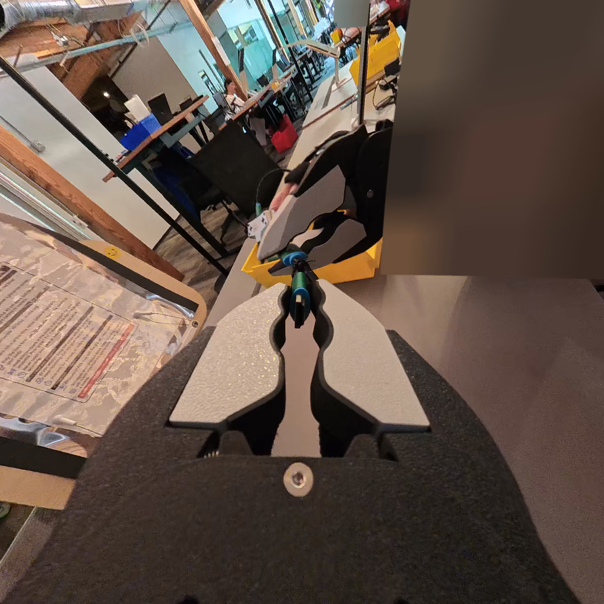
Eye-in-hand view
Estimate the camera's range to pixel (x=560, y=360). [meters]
0.276 meters
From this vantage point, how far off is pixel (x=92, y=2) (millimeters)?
3228 millimeters
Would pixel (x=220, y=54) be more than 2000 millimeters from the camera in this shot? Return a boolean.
true
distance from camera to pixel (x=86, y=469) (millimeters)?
54 millimeters
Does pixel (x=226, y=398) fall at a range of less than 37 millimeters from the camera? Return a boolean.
false
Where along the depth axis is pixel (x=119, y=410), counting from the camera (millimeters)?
350 millimeters
